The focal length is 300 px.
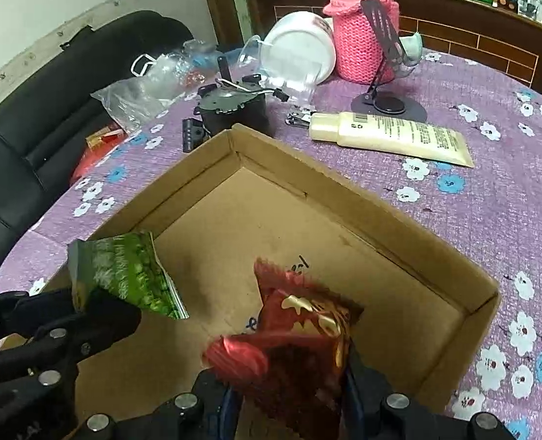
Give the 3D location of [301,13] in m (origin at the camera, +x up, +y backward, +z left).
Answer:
(0.267, -0.321, -0.034)

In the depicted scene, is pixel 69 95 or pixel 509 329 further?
pixel 69 95

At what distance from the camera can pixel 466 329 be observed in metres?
0.12

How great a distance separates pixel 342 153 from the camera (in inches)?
9.64

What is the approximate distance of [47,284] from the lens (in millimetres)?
161

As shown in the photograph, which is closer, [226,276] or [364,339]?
[364,339]

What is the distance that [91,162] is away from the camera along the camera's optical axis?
74.5 cm

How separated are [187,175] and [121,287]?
0.11 meters

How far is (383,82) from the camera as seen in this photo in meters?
0.32

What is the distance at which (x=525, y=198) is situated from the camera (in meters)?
0.18

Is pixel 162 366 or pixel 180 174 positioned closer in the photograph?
pixel 162 366

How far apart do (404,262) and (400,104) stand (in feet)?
0.68

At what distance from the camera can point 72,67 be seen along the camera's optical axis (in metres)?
0.84

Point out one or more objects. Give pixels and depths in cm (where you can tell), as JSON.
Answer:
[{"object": "black sofa", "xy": [23, 129]}, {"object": "dark red snack packet", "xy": [298, 355], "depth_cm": 8.0}]

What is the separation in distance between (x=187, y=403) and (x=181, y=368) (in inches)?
3.36

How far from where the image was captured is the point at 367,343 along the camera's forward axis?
139 millimetres

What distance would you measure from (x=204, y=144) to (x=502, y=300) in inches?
8.78

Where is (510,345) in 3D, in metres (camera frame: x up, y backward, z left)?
(-0.067, -0.122, -0.139)
